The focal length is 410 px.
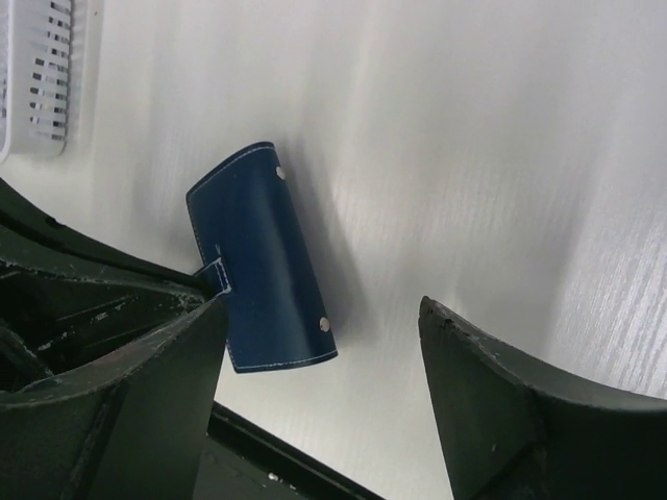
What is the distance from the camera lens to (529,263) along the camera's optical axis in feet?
0.52

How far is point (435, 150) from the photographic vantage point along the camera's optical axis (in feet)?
0.57

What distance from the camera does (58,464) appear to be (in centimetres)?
5.7

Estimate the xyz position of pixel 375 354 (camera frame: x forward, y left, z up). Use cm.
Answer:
(19.3, -2.0, -4.8)

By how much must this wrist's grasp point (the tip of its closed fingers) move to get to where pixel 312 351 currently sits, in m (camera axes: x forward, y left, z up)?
(0.040, 0.006, -0.025)

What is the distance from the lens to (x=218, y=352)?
13.4 centimetres

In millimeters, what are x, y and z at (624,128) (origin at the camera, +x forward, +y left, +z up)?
(141, -102, 44)

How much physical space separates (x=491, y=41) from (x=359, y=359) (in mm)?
149

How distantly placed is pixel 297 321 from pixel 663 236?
0.14 meters

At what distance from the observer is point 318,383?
21.1 centimetres

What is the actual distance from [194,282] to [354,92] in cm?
12.7

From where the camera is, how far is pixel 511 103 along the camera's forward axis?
0.519 feet

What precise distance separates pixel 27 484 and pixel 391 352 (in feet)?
0.50

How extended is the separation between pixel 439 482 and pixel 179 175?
21.7cm

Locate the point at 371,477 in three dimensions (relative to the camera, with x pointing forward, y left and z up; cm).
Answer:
(20.0, -1.9, -11.1)

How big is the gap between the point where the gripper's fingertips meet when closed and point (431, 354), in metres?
0.04

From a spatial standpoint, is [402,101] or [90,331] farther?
[90,331]

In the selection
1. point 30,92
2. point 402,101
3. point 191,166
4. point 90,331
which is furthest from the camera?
point 30,92

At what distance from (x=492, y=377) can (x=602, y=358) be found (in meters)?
0.09

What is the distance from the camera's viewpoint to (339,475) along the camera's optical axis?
0.690 ft

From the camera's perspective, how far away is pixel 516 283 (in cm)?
16.2

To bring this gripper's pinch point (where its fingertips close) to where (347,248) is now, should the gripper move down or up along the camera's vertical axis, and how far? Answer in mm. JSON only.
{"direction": "up", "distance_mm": 23}

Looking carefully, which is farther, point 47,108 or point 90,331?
point 47,108

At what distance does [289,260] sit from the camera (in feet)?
0.63

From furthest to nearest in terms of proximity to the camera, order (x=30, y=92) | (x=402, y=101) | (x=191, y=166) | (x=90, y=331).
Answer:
(x=30, y=92), (x=191, y=166), (x=90, y=331), (x=402, y=101)

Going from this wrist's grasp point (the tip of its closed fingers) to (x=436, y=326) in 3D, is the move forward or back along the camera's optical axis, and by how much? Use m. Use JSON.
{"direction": "back", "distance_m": 0.023}
